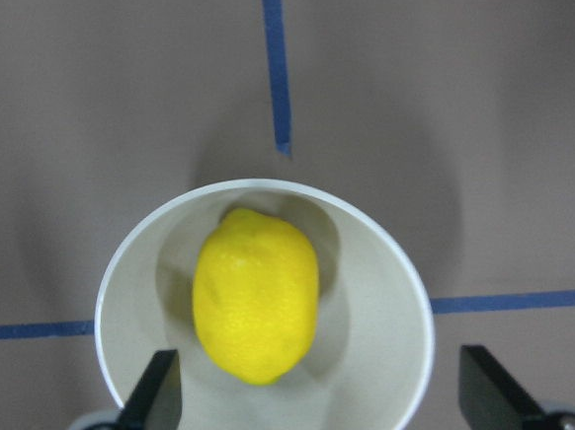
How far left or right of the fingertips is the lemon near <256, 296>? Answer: Left by 0.024m.
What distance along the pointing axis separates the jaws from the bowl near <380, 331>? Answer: 0.075m.
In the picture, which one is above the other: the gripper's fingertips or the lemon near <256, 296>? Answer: The lemon near <256, 296>.
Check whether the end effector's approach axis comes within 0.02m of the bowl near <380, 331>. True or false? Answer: False.
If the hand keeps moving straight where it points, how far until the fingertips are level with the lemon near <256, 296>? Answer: 0.048m.
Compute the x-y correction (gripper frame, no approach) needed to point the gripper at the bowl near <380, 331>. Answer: Right by 0.039m, then down by 0.022m.
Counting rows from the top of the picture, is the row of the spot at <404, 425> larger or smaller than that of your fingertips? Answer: Larger.
